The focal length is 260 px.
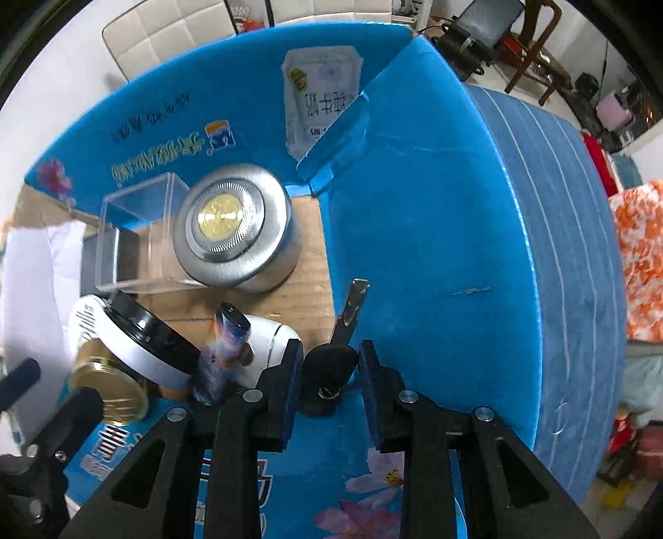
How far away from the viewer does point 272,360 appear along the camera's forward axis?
132 mm

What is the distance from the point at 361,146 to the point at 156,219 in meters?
0.160

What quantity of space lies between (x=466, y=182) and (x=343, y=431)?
13.1 cm

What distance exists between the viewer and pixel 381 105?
0.332 feet

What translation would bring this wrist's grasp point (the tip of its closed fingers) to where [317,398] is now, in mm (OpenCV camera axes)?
(-7, 24, -6)

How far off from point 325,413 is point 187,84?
7.64 inches

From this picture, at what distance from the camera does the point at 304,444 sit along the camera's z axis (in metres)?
0.120

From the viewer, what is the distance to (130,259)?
157mm

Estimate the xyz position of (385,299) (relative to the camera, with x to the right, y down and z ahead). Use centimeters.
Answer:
(2.6, 0.8, 11.8)

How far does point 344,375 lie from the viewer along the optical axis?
0.388 ft

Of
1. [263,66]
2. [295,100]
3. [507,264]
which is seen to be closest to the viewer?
[507,264]

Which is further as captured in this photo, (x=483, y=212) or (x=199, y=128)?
(x=199, y=128)

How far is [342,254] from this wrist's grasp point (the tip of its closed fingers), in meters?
0.058

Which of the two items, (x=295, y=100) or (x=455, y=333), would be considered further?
(x=295, y=100)

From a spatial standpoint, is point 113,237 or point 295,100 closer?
point 295,100

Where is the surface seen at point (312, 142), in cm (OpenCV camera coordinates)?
(-1.0, -8.2, 13.6)

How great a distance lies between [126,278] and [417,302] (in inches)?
7.85

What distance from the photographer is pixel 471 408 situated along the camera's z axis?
72mm

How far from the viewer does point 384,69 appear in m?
0.091

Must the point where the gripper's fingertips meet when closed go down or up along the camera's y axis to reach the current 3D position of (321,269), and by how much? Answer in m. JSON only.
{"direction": "up", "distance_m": 0.044}

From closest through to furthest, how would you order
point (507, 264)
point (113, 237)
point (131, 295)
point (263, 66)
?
point (507, 264) < point (263, 66) < point (113, 237) < point (131, 295)

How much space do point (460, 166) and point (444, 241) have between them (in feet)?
0.090

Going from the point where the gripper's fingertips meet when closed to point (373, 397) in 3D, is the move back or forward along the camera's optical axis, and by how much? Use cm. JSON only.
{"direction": "back", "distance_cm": 4.8}

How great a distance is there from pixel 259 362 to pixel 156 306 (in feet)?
0.331

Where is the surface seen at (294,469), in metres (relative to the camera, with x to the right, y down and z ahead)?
(-0.018, 0.098, 0.107)

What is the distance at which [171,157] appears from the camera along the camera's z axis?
0.128 metres

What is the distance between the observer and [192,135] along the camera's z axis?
0.388 ft
